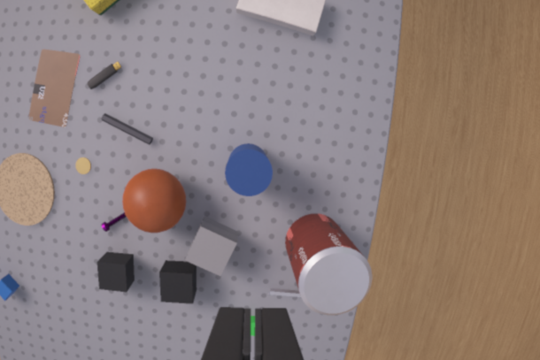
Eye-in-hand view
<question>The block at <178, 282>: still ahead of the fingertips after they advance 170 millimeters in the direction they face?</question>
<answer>Yes</answer>
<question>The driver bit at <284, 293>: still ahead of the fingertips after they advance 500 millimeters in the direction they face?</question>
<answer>No</answer>
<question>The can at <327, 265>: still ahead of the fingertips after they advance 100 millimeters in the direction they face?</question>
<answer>Yes</answer>
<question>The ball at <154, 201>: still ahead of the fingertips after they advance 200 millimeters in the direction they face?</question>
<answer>Yes</answer>
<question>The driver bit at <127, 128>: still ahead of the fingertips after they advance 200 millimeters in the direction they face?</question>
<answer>Yes</answer>
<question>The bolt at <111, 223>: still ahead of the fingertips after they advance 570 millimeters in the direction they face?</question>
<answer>No</answer>
